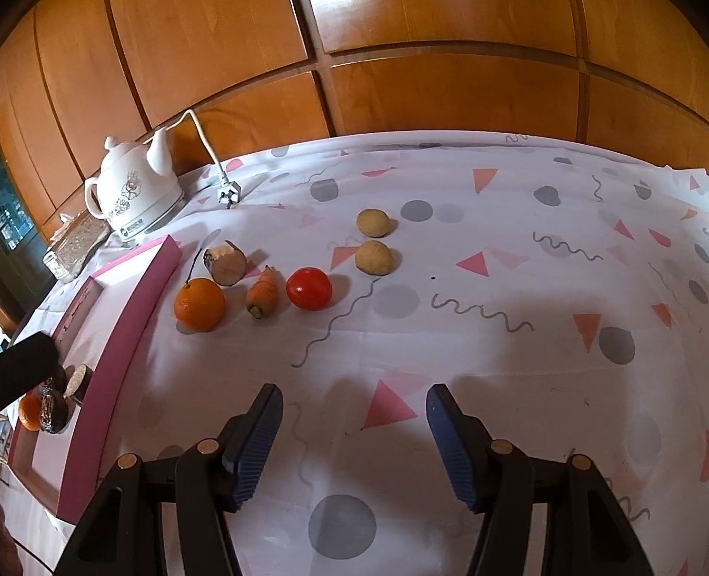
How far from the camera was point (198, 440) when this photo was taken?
0.136 meters

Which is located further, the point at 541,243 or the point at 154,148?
the point at 154,148

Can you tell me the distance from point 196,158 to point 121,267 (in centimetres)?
28.6

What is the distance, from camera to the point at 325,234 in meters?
0.266

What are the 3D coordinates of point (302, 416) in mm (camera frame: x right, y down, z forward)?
(-28, 67, 143)

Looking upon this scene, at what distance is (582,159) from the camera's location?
11.53 inches

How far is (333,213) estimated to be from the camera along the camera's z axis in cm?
28.8

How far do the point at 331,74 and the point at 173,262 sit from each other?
0.335 metres

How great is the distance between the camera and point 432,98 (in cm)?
34.3

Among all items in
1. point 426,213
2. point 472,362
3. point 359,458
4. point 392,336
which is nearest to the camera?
point 359,458

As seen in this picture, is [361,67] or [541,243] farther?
[361,67]

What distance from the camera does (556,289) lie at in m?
0.172

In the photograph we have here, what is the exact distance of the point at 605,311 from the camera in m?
0.148

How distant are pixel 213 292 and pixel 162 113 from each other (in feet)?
1.618

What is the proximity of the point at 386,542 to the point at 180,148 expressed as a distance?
0.646 meters

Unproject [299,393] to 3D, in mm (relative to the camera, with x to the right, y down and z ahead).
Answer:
(-30, 58, 153)

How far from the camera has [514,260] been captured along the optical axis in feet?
0.662

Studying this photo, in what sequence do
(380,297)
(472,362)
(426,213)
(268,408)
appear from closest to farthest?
(268,408)
(472,362)
(380,297)
(426,213)

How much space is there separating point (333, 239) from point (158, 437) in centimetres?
21.0

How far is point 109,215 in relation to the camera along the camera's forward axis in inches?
14.03

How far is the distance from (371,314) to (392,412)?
0.068m

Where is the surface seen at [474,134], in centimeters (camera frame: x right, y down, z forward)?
(16.6, -21.9, 34.7)

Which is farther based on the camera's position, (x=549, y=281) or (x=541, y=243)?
(x=541, y=243)
